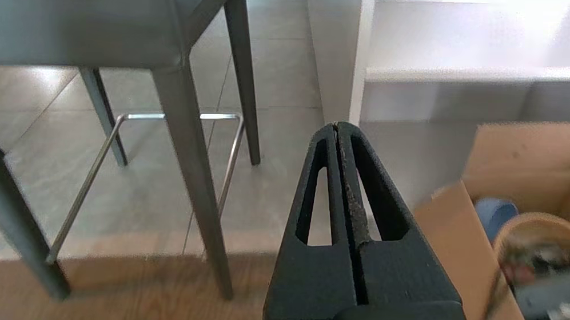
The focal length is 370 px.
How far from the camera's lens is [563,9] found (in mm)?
756

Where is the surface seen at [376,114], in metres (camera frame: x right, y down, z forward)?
(0.269, -0.133, 1.057)

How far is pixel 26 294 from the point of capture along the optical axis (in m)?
0.823

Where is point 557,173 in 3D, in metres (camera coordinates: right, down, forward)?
(0.562, 0.028, 0.716)

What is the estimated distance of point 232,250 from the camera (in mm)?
891

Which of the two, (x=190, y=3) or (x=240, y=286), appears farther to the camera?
(x=240, y=286)

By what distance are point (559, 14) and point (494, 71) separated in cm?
34.4

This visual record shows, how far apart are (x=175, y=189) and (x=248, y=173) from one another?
20.5cm

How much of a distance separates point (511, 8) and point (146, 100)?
47.39 inches

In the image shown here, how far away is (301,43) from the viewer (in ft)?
5.601

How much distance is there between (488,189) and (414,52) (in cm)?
35.2

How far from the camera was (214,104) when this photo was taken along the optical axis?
1363mm

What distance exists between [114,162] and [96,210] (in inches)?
7.41

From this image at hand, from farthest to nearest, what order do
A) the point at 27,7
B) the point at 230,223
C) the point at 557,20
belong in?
the point at 230,223
the point at 557,20
the point at 27,7

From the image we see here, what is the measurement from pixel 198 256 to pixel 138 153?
0.448 m

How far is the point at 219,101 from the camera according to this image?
1.382 metres

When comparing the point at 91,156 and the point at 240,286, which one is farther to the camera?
the point at 91,156

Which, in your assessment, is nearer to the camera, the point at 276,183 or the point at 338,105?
the point at 338,105

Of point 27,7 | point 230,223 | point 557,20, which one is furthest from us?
point 230,223

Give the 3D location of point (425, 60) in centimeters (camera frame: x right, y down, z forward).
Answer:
(23.3, -16.5, 58.8)

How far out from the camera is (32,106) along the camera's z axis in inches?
53.74

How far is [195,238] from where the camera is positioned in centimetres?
91.8

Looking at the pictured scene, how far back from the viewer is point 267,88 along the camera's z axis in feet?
4.670
